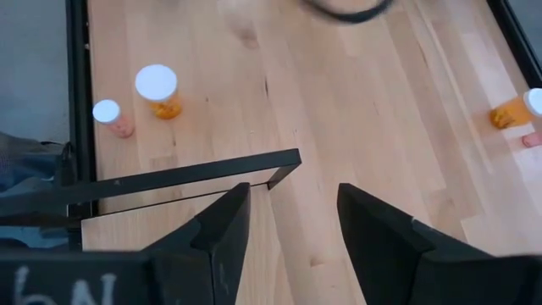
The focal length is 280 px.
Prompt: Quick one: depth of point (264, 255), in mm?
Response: ~299mm

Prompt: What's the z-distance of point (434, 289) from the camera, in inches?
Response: ~2.1in

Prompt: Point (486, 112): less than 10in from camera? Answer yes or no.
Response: No

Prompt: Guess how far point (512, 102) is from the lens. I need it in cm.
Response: ~42.6cm

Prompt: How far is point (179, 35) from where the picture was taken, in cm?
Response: ~41.0cm

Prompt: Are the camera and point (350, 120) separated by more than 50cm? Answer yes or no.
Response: No

